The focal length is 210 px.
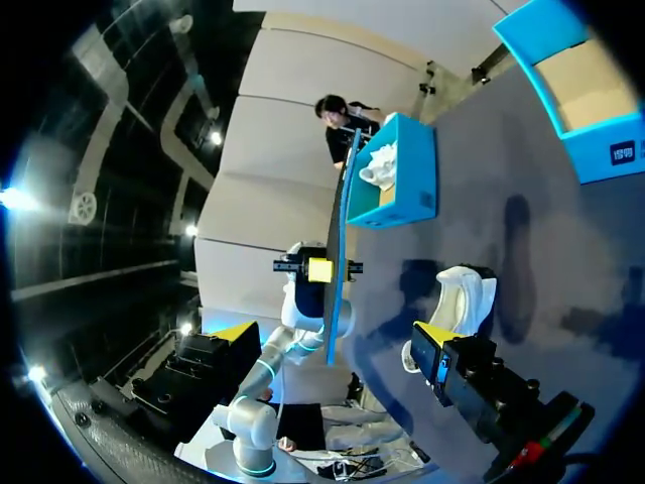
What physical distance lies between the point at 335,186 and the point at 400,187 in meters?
1.633

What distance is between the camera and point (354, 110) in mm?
1445

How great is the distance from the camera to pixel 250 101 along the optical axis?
1580 millimetres

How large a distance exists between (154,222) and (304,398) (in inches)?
176.79

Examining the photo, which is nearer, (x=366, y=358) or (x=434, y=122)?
(x=434, y=122)

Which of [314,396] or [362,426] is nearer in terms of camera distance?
[362,426]

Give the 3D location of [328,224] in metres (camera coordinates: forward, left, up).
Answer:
(1.934, 0.076, 0.216)

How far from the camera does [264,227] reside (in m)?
1.741

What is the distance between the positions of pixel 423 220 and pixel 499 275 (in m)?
0.306

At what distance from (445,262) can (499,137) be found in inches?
13.26

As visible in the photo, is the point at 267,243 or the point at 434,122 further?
the point at 267,243

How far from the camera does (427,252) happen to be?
1.823 ft

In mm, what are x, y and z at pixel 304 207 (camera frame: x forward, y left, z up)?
(1921, 290, 376)

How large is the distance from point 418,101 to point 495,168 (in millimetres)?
2136

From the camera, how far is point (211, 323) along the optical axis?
181.7 cm

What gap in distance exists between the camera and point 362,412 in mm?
1166

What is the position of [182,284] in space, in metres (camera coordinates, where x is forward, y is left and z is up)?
(4.589, 4.144, -0.994)

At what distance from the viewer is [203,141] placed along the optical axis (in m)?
4.047

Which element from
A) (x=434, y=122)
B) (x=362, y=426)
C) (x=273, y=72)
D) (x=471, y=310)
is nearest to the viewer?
(x=471, y=310)

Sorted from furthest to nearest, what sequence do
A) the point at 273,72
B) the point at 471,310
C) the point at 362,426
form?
the point at 273,72 → the point at 362,426 → the point at 471,310

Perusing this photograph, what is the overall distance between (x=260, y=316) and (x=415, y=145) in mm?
2046

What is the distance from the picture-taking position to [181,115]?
3088 mm

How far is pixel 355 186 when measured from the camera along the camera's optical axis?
862 mm
